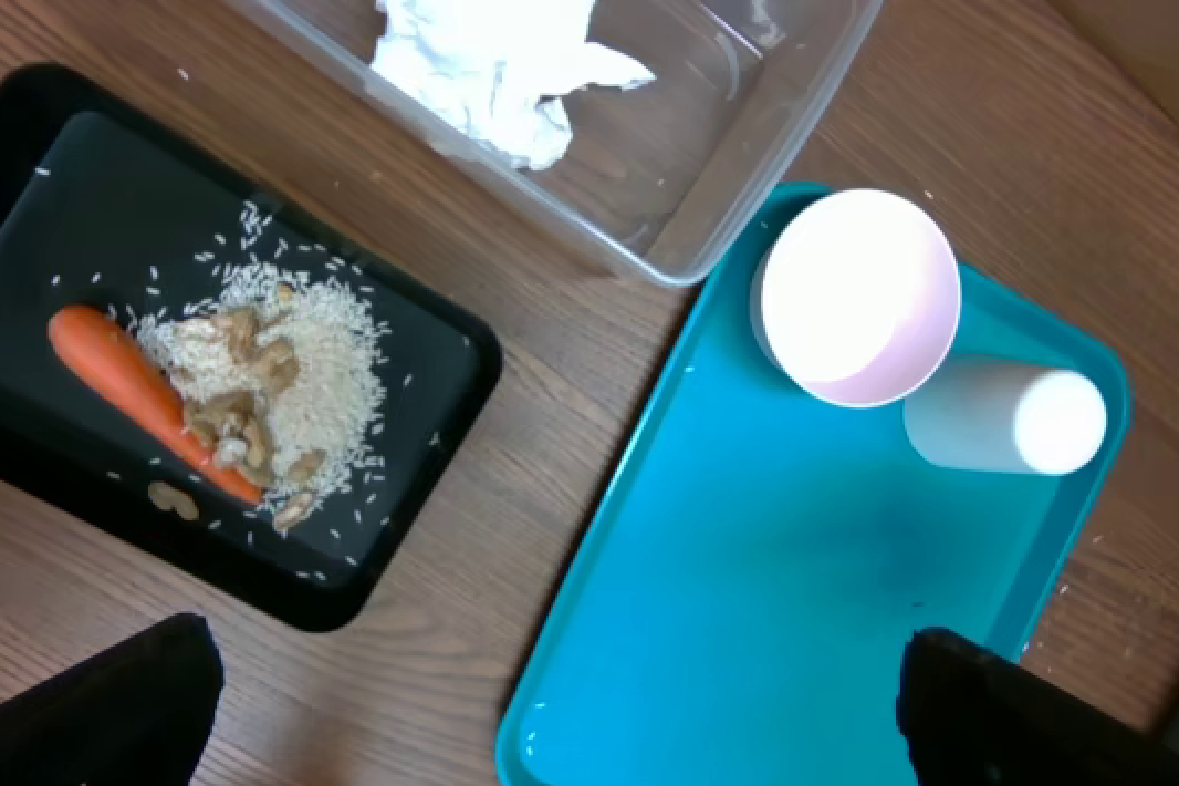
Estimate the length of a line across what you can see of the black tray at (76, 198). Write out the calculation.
Real span ≈ 19.9 cm
Edge pixels: (76, 514), (270, 194)
Apparent span = √((270 - 76)² + (514 - 194)²) = 374 px
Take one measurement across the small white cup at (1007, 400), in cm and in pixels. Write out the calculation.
Real span ≈ 6.1 cm
Edge pixels: (1000, 470), (1011, 362)
Apparent span = √((1011 - 1000)² + (470 - 362)²) = 109 px
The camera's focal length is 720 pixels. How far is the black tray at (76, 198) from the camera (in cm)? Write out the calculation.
Distance = focal length × real span / apparent span = 720 × 19.9 / 374 = 38.3 cm
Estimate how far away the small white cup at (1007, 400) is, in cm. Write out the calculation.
Distance = focal length × real span / apparent span = 720 × 6.1 / 109 = 40.3 cm
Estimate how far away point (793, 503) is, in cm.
45.2
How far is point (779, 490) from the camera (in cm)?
45.0
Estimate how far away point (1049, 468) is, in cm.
38.5
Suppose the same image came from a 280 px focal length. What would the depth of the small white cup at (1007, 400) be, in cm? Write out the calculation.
Distance = focal length × real span / apparent span = 280 × 6.1 / 109 = 15.7 cm
